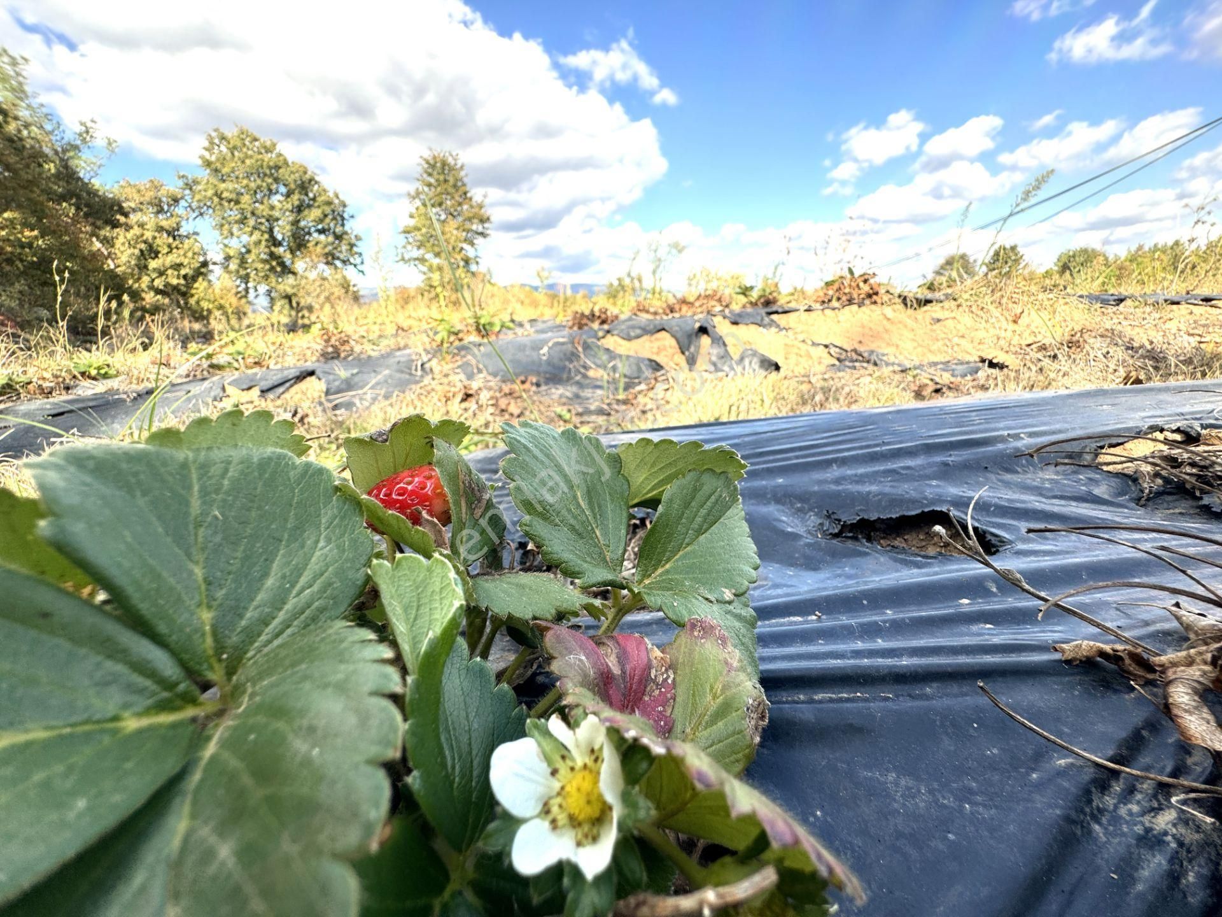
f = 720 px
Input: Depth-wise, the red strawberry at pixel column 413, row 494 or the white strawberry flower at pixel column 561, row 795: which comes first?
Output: The white strawberry flower.
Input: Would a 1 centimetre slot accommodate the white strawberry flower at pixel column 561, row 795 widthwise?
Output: No.
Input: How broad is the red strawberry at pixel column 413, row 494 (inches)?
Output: Around 0.9 inches.
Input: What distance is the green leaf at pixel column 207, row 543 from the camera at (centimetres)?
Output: Around 13.3 centimetres.
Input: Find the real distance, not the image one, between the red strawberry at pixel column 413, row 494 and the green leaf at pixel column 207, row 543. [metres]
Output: Around 0.080 metres.
